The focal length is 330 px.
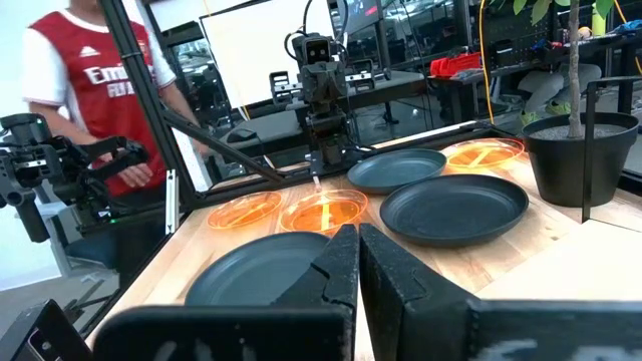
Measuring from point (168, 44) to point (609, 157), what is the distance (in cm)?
400.9

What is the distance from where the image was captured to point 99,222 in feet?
2.646

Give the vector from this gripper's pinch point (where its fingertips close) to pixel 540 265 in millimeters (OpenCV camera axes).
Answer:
(190, 62, 195)

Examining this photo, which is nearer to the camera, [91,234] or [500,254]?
[500,254]

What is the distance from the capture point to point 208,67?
3.494m

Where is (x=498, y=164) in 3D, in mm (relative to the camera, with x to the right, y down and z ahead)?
(316, -29, 602)

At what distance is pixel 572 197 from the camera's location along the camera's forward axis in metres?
0.417

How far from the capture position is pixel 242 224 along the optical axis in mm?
626

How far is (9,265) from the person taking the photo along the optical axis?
251.0 cm

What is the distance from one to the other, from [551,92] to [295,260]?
3.127 meters

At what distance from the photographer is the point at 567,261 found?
0.935 ft

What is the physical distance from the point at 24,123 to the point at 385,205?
0.769 metres

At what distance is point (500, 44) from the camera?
2.144 meters

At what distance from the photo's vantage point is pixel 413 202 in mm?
533

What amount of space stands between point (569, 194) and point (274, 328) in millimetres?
497

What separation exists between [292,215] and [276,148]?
0.552 metres

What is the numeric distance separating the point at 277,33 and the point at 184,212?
9.859 ft

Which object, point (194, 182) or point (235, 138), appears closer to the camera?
point (194, 182)

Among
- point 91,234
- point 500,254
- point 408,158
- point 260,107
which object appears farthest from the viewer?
point 260,107

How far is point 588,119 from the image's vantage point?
1.026ft

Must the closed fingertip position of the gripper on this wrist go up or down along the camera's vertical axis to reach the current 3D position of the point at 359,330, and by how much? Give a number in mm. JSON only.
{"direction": "down", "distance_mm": 128}

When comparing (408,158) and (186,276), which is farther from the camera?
(408,158)

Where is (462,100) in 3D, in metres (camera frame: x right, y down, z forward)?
(1.127, -0.668, 2.709)

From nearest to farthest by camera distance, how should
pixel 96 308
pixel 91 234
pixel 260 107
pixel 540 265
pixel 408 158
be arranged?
pixel 540 265
pixel 96 308
pixel 408 158
pixel 91 234
pixel 260 107

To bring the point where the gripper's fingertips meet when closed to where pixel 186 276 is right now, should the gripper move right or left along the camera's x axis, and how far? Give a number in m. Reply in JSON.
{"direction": "left", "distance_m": 0.227}

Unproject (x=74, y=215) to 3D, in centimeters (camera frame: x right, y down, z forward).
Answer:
(-64.2, 8.7, 81.4)

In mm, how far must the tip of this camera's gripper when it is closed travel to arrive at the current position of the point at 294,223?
474
